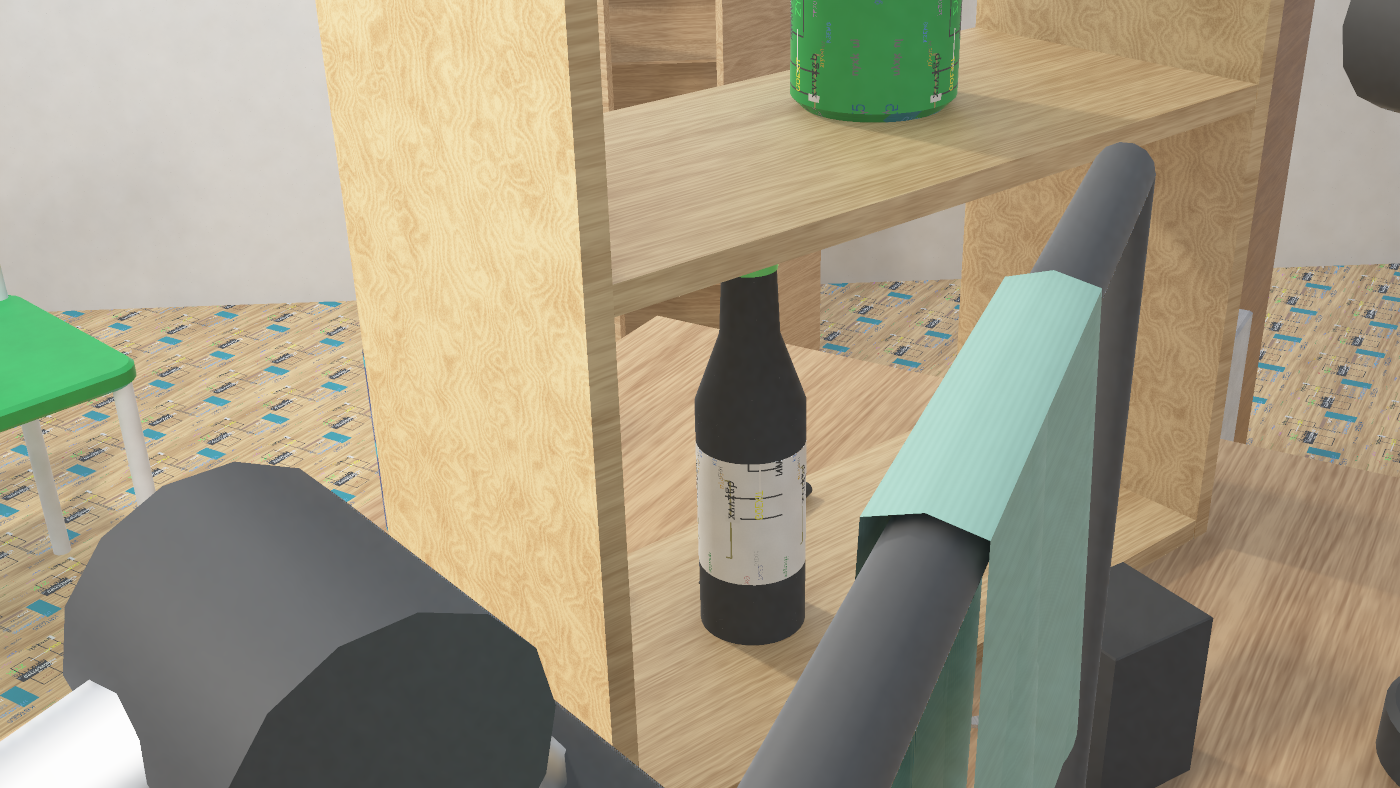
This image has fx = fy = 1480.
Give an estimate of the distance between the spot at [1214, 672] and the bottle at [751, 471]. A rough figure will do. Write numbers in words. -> twenty-eight centimetres
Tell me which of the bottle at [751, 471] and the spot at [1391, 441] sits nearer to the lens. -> the bottle at [751, 471]
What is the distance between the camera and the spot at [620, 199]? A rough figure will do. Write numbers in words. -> sixty-six centimetres
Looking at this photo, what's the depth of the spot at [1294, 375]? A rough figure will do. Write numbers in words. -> two hundred ninety-eight centimetres
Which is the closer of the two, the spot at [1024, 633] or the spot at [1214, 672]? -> the spot at [1024, 633]
